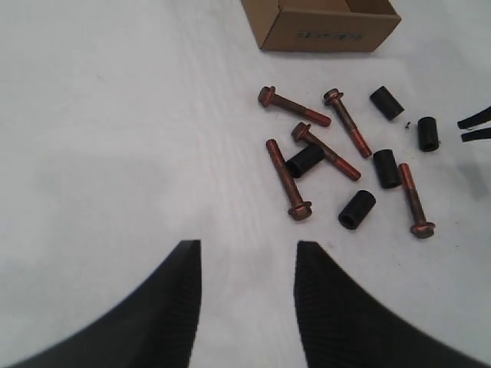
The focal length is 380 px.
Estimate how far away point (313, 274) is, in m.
0.095
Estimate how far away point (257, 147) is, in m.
0.346
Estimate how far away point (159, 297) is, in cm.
8.2
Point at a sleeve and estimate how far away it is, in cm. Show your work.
Pixel: (427, 133)
Endpoints: (424, 117), (430, 151)
Size in pixels = √((430 − 424)² + (151 − 117)²) = 35 px
True size ≈ 3.6 cm
Depth = focal length × true size ÷ size in pixels = 380 × 3.6 ÷ 35 = 39.1 cm
